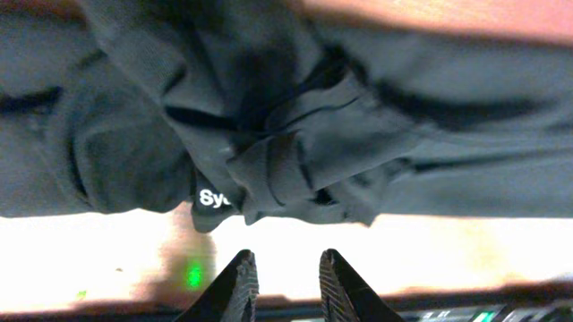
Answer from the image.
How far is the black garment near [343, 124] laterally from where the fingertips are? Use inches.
1.4 in right.

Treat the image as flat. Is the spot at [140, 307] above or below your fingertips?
Below.

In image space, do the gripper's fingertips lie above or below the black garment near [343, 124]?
Below.

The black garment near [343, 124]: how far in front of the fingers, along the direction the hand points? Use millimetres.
106 mm.

